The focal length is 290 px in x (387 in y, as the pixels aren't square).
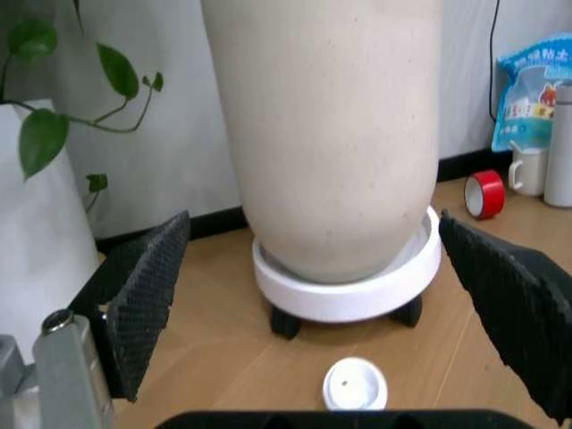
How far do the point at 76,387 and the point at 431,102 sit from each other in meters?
0.47

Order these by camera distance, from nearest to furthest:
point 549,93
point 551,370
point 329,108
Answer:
1. point 551,370
2. point 329,108
3. point 549,93

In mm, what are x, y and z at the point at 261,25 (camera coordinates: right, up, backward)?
(-30, 204, -408)

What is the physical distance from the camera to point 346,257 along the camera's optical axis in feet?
1.59

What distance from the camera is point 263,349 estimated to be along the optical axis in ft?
1.85

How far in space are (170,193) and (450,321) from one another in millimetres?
846

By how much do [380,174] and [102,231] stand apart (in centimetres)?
96.3

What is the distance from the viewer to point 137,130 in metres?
0.92

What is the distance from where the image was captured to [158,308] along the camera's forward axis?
3.74 inches

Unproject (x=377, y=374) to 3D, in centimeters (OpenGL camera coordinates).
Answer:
(14.7, -18.2, -44.8)

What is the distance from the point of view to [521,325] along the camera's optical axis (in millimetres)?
81

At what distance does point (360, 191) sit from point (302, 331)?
257 millimetres

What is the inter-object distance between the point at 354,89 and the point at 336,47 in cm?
4.7

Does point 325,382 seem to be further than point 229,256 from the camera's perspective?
No

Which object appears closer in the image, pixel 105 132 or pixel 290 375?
pixel 290 375

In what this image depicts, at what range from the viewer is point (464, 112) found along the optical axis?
2.920 ft

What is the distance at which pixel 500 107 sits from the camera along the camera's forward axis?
2.720 ft

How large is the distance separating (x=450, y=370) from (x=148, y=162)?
0.91 m

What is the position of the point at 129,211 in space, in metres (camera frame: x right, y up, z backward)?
(-0.523, 0.017, -0.985)

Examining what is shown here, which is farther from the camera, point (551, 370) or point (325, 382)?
point (325, 382)

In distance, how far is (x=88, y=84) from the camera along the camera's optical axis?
868 millimetres

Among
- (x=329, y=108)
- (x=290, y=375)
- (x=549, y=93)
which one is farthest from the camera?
(x=549, y=93)

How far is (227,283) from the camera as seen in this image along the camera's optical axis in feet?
2.50
